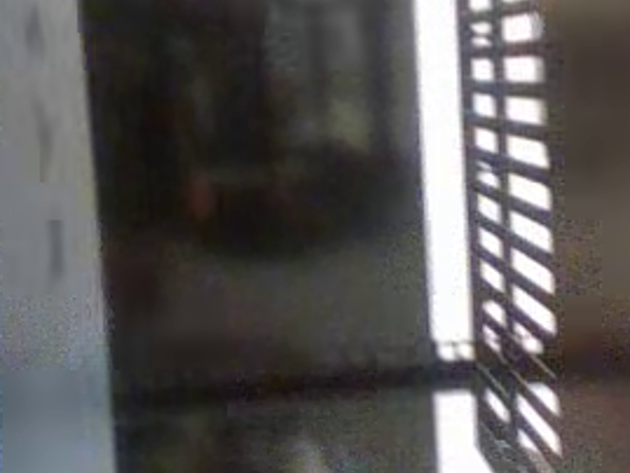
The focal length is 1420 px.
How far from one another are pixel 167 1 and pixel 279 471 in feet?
1.086

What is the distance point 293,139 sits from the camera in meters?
0.973

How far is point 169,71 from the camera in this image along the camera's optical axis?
0.956 meters

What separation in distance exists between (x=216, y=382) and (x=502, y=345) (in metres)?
0.426

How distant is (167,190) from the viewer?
3.174ft

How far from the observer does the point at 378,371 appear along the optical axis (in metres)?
1.000

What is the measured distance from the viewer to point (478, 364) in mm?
653

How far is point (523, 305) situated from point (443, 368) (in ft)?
1.536

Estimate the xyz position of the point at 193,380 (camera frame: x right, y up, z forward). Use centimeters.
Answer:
(-8.4, -10.0, 98.7)

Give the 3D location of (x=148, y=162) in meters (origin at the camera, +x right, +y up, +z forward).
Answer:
(-0.110, 0.049, 0.963)

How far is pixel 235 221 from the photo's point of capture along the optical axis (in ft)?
3.202

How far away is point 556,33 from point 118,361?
0.582 m

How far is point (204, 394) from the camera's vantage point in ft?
3.246

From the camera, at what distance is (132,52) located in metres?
0.951

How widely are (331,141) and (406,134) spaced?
52 mm

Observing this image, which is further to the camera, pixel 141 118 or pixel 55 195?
pixel 141 118

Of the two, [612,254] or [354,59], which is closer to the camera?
[612,254]

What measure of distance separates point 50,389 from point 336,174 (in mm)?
646

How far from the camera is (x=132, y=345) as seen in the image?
97.9 centimetres

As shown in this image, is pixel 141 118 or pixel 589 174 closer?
pixel 589 174

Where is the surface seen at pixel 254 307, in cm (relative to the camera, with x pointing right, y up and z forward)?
(-4.2, -4.9, 98.6)
